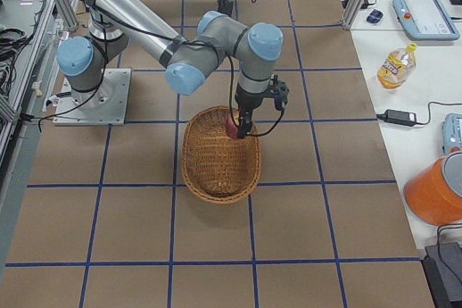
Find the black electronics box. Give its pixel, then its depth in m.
(461, 279), 0.902 m
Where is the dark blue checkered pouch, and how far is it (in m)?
(374, 17), 1.518 m
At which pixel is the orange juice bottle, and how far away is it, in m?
(399, 64), 1.250 m
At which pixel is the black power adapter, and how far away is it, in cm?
(393, 116), 125.8 cm
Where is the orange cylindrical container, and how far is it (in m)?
(460, 184), 0.916 m
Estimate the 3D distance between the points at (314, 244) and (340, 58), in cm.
75.1
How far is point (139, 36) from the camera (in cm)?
67.4
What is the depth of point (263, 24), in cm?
142.1
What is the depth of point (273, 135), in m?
1.146
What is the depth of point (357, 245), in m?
0.961
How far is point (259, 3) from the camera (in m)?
1.494
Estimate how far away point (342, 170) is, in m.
1.084
